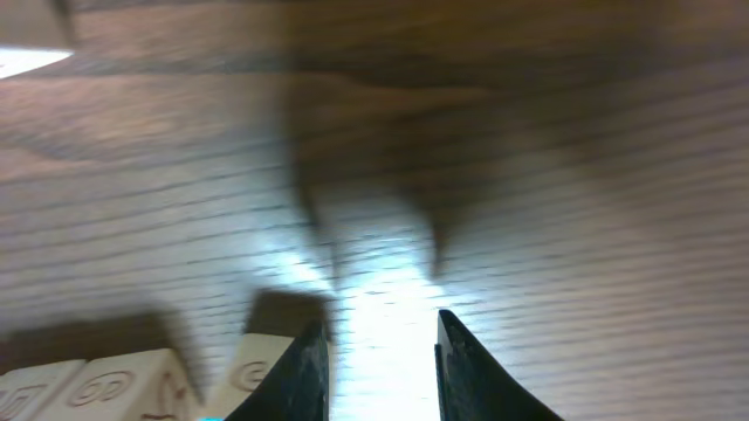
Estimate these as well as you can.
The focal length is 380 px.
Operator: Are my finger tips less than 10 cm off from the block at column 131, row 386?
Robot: yes
